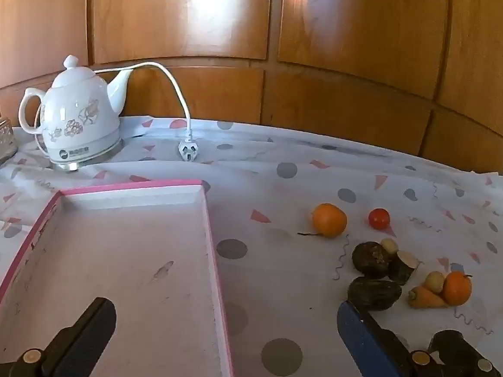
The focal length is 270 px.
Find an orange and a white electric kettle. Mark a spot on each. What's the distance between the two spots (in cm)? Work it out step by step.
Orange: at (330, 221), depth ≈ 27.7 cm
White electric kettle: at (80, 110), depth ≈ 35.4 cm
Offset across the image ≈ 39.2 cm
Depth offset = 35.4 - 27.7 = 7.7 cm
Total distance = sqrt(offset across the image^2 + depth offset^2) = sqrt(39.2^2 + 7.7^2) = 39.9 cm
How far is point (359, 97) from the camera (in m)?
0.453
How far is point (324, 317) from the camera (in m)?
0.202
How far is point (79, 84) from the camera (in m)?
0.348
